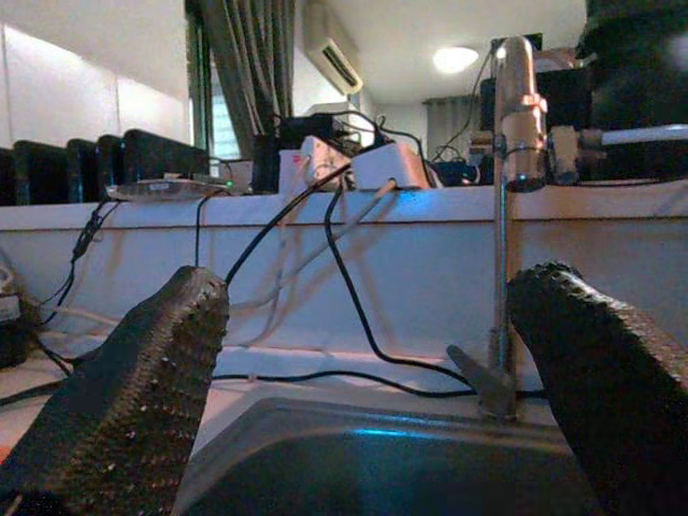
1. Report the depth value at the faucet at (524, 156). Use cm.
Depth: 23.7 cm.
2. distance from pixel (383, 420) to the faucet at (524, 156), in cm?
Somewhere around 31.6 cm.
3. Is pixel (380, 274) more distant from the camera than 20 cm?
yes
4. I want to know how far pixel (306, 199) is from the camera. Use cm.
Around 50.5 cm.
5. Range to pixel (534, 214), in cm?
Close to 44.5 cm.
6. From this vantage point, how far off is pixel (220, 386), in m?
Around 0.534 m.
